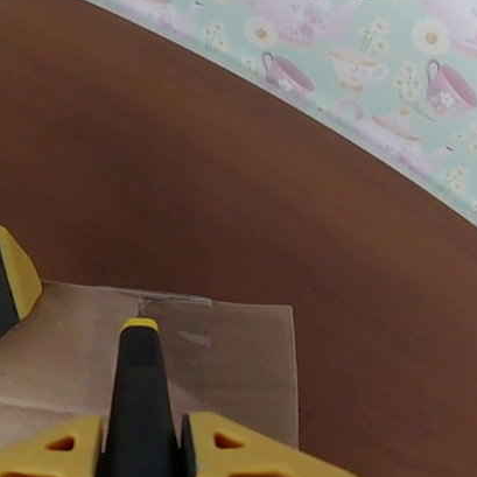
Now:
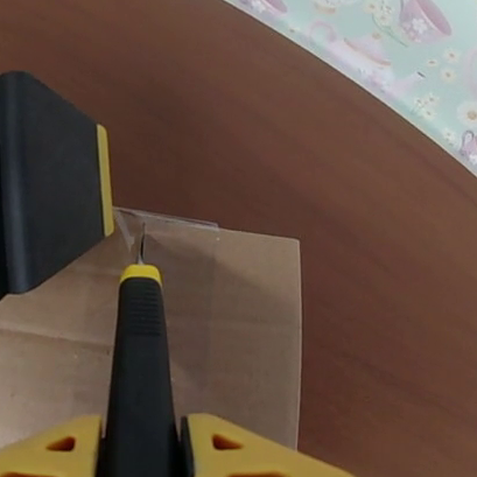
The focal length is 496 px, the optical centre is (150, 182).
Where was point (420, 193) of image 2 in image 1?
[448, 272]
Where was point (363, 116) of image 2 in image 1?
[391, 196]
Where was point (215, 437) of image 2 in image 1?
on the gripper
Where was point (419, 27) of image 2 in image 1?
[446, 101]
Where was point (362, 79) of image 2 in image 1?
[390, 156]
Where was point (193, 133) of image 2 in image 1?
[219, 226]
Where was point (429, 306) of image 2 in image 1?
[455, 386]
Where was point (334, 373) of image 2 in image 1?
[356, 460]
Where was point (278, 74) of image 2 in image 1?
[305, 158]
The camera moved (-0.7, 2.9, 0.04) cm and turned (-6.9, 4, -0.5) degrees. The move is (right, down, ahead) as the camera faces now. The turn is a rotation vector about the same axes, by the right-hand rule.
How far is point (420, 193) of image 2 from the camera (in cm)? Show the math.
In image 1: (448, 272)
Lens distortion: too large to triangulate
Estimated depth ≈ 43.7 cm
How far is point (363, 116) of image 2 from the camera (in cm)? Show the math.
In image 1: (391, 196)
Lens distortion: too large to triangulate
Estimated depth ≈ 46.6 cm
